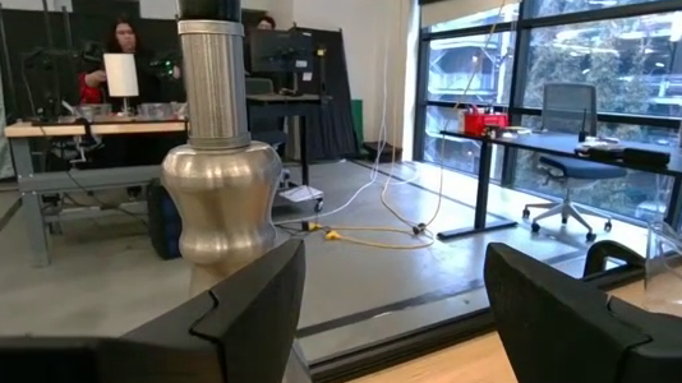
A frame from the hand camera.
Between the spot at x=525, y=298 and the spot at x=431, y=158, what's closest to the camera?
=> The spot at x=525, y=298.
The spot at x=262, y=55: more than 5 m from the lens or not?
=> Nope.
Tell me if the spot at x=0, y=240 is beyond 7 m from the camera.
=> Nope.
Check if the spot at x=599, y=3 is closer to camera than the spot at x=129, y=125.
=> Nope.
